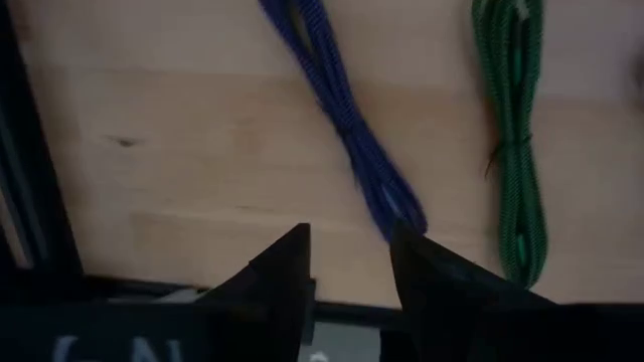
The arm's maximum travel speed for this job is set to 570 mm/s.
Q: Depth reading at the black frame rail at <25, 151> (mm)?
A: 216 mm.
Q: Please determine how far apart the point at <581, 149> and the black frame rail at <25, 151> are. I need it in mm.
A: 346 mm.
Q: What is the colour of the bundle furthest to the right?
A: Green
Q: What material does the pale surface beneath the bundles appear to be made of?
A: Wood
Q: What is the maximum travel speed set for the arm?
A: 570 mm/s
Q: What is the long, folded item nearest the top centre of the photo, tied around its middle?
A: A bundle of blue cord
